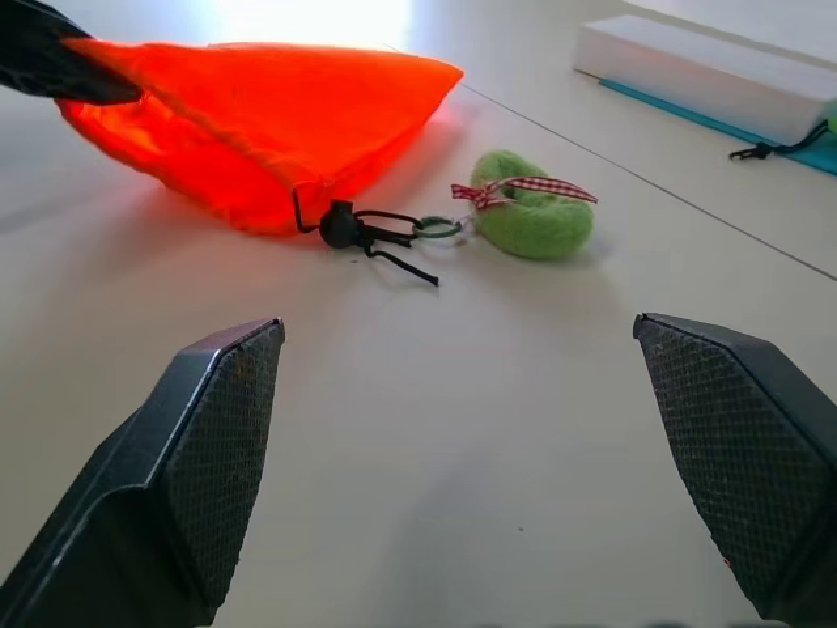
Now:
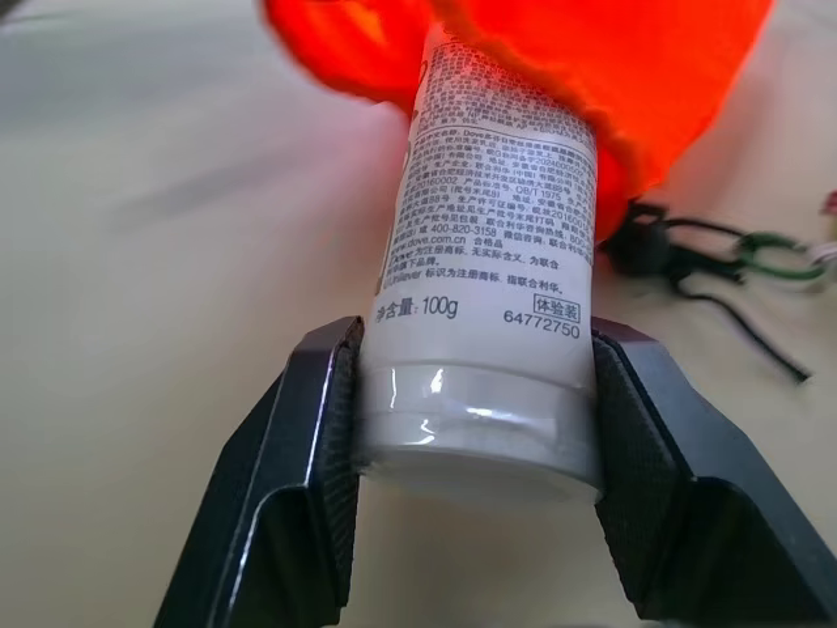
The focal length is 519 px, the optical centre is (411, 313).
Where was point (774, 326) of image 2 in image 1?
[429, 263]
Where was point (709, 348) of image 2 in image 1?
[389, 280]
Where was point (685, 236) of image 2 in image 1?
[380, 224]
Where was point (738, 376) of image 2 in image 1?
[404, 290]
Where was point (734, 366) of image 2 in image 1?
[403, 286]
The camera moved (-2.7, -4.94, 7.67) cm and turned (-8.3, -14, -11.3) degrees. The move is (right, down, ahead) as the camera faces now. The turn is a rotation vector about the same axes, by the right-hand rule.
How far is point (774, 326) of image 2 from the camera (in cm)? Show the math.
Match in image 1: (429, 263)
Lens distortion: small
With the camera's turn undone = (429, 263) rotated by (8.3, 14, 11.3) degrees = (579, 200)
Parallax in x = 579 - 774 = -195 px
Pixels from centre = 579 - 411 = 168 px
Depth = (focal length × move right - pixels from centre × move ahead) / parallax = (519 × (-2.7) - 168 × 7.67) / (-195) = (-1401.3 - 1288.56) / (-195) = -2689.86 / (-195) = 13.8 cm
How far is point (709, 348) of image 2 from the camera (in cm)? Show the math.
Match in image 1: (389, 280)
Lens distortion: small
With the camera's turn undone = (389, 280) rotated by (8.3, 14, 11.3) degrees = (532, 211)
Parallax in x = 532 - 709 = -177 px
Pixels from centre = 532 - 411 = 121 px
Depth = (focal length × move right - pixels from centre × move ahead) / parallax = (519 × (-2.7) - 121 × 7.67) / (-177) = (-1401.3 - 928.07) / (-177) = -2329.37 / (-177) = 13.2 cm
